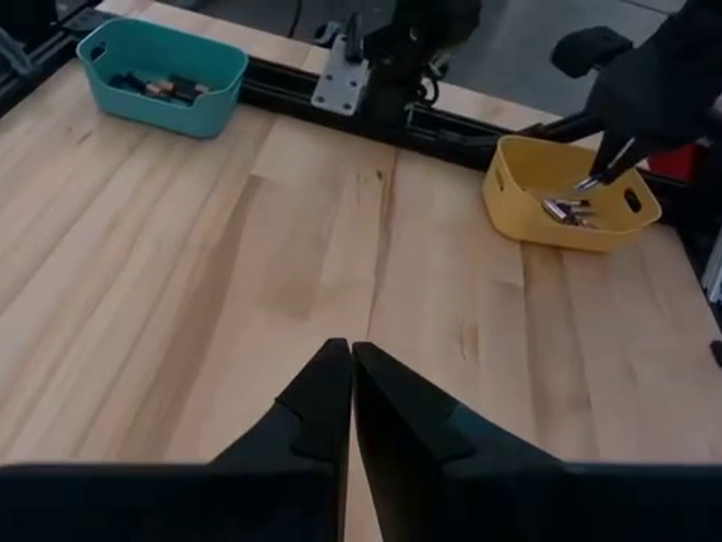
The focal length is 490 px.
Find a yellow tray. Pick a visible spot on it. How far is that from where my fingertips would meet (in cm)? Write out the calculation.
Where the fingertips would meet: at (348, 361), depth ≈ 11.0 cm
Yellow tray: at (537, 167), depth ≈ 52.7 cm
Ahead = object depth - fingertip depth = 52.7 - 11.0 = 41.7 cm
Right of the fingertips ≈ 24.5 cm
Down from the fingertips ≈ -13.7 cm
Distance = √(ahead² + right² + down²) = √(41.7² + 24.5² + (-13.7)²) = 50.3 cm
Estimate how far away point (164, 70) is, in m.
0.542
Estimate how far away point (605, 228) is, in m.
0.507
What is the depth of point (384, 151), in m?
0.545
